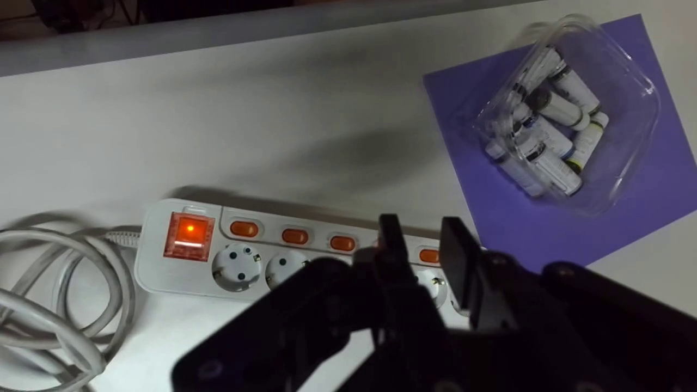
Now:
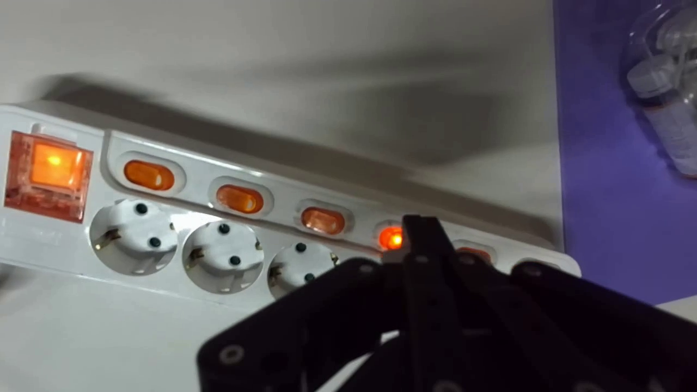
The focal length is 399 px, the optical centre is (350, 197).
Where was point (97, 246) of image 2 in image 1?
[216, 275]
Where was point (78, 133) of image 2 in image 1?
[206, 209]
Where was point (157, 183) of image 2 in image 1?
[249, 232]
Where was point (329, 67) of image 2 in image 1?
[328, 165]
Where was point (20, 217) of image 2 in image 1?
[173, 262]
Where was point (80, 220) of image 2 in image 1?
[206, 260]
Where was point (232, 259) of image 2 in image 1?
hidden
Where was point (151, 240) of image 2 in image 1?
[239, 276]
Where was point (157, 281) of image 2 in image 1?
[252, 293]
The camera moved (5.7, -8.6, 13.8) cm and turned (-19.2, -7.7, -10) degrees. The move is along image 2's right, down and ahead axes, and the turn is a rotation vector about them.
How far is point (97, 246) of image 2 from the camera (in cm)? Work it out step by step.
Match in image 1: (216, 275)
Lens distortion: small
Without the rotation = (216, 275) rotated by (19.2, 7.7, 10) degrees = (274, 121)
Shift in x = 274 − 97 = 177 px
Pixels from centre = 274 − 350 = -76 px
Depth = (focal length × move right − pixels from centre × move ahead) ÷ shift = (399 × 5.7 − (-76) × 13.8) ÷ 177 = (2274.3 − (-1048.8)) ÷ 177 = 3323.1 ÷ 177 = 18.8 cm
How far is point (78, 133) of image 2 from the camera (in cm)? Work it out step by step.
Match in image 1: (206, 209)
Lens distortion: small
Without the rotation = (206, 209) rotated by (19.2, 7.7, 10) degrees = (270, 52)
Shift in x = 270 − 78 = 192 px
Pixels from centre = 270 − 350 = -80 px
Depth = (focal length × move right − pixels from centre × move ahead) ÷ shift = (399 × 5.7 − (-80) × 13.8) ÷ 192 = (2274.3 − (-1104)) ÷ 192 = 3378.3 ÷ 192 = 17.6 cm
